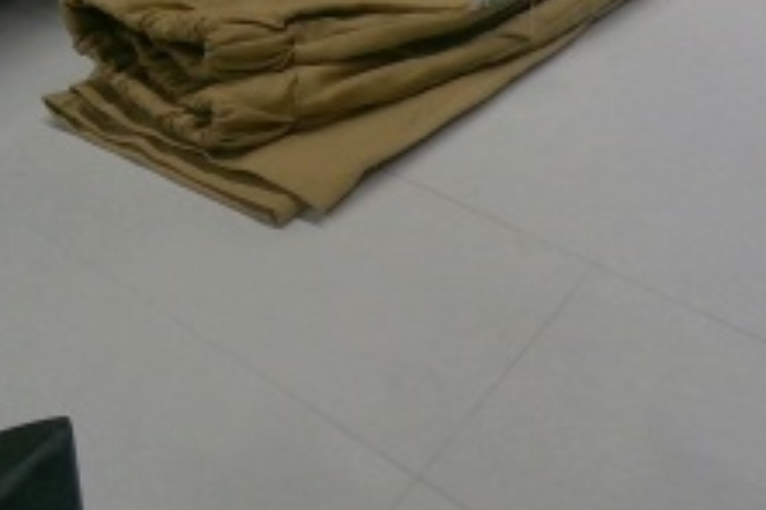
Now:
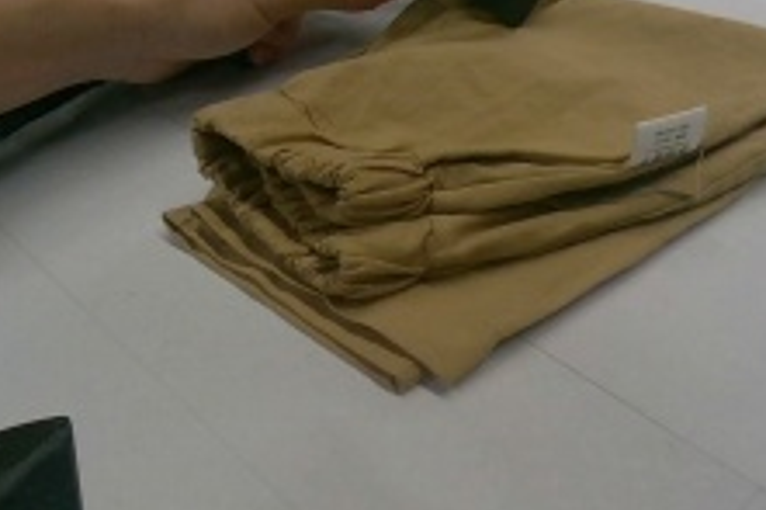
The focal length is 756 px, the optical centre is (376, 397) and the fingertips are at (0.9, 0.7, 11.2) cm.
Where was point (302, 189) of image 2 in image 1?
[174, 54]
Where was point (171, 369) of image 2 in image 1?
[66, 231]
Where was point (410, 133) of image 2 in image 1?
[272, 5]
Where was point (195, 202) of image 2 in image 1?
[76, 83]
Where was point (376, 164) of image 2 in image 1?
[236, 18]
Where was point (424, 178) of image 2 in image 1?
[285, 32]
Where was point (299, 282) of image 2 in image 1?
[179, 142]
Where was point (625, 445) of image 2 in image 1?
[479, 245]
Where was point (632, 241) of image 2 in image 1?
[480, 81]
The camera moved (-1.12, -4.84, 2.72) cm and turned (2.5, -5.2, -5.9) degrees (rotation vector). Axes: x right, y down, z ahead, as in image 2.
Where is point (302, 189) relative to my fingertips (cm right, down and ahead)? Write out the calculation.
Match in image 1: (174, 54)
Lens distortion: small
Corrected for the turn = (174, 54) rotated by (-2.5, 5.2, 5.9) degrees = (282, 84)
Shift in y = 84 − 189 = -105 px
Pixels from centre = 84 − 397 = -313 px
Depth = (focal length × move down − pixels from centre × move ahead) / shift = (756 × (-4.84) − (-313) × 2.72) / (-105) = (-3659.04 − (-851.36)) / (-105) = -2807.68 / (-105) = 26.7 cm
Right of the camera = (x − centre x) × depth / focal length = (302 − 376) × 26.7 / 756 = -2.6 cm
Down from the camera = (y − centre y) × depth / focal length = (189 − 397) × 26.7 / 756 = -7.3 cm
Offset = (right, down, depth) − fingertips = (-2.6, -7.3, 26.7) − (0.9, 0.7, 11.2) = (-3.5, -8.0, 15.5) cm
Between the fingers? no
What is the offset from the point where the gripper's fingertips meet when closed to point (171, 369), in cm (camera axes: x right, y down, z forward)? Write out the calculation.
Match in image 1: (66, 231)
Lens distortion: small
Corrected for the turn = (66, 231) rotated by (-2.5, 5.2, 5.9) degrees = (162, 244)
Shift in y = 244 − 369 = -125 px
Pixels from centre = 244 − 397 = -153 px
Depth = (focal length × move down − pixels from centre × move ahead) / shift = (756 × (-4.84) − (-153) × 2.72) / (-125) = (-3659.04 − (-416.16)) / (-125) = -3242.88 / (-125) = 25.9 cm
Right of the camera = (x − centre x) × depth / focal length = (171 − 376) × 25.9 / 756 = -7.0 cm
Down from the camera = (y − centre y) × depth / focal length = (369 − 397) × 25.9 / 756 = -1.0 cm
Offset = (right, down, depth) − fingertips = (-7.0, -1.0, 25.9) − (0.9, 0.7, 11.2) = (-7.9, -1.7, 14.7) cm
Between the fingers? no
